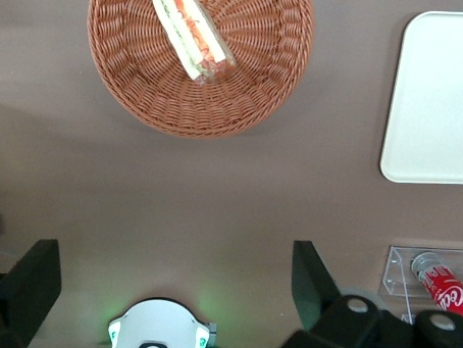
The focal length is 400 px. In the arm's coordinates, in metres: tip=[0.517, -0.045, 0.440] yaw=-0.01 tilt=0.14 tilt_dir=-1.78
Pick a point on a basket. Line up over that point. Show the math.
Basket: at (134, 75)
Going straight down, the gripper lands at: (203, 84)
Gap right in the image ≈ -0.104 m
Gap up in the image ≈ -0.009 m (measured parallel to the ground, though from here the point appears above the landing spot)
Image right, in the arm's axes = (cos(yaw), sin(yaw)) = (cos(-0.01), sin(-0.01)) = (1.000, -0.010)
Image up, in the arm's axes = (-sin(yaw), cos(yaw)) = (0.010, 1.000)
Move = gap right × image right + gap up × image up = -0.104 × (1.000, -0.010) + (-0.009) × (0.010, 1.000) = (-0.104, -0.008) m
Target = tip + move = (0.517, -0.045) + (-0.104, -0.008) = (0.413, -0.053) m
Length of the move = √((-0.104)² + (-0.008)²) = 0.104 m
Already lined up (within 0.02 m)? 0.104 ≥ 0.02, so no
